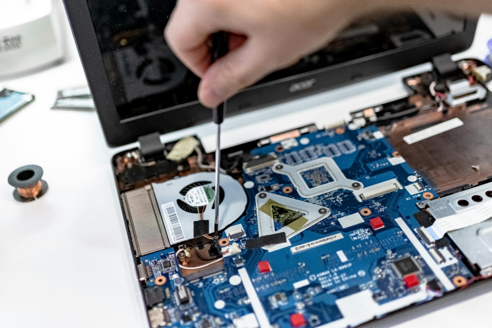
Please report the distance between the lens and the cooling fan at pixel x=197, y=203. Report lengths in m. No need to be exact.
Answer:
The camera is 0.71 m from the cooling fan at pixel x=197, y=203.
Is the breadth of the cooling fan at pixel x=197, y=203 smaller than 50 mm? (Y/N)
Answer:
N
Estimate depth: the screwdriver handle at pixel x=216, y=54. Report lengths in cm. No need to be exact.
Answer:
The screwdriver handle at pixel x=216, y=54 sits about 57 cm away.
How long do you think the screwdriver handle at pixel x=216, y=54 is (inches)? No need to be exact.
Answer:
3 in, roughly.
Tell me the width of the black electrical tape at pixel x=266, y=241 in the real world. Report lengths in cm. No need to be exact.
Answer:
About 1 cm.
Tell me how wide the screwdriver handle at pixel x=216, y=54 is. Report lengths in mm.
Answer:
11 mm
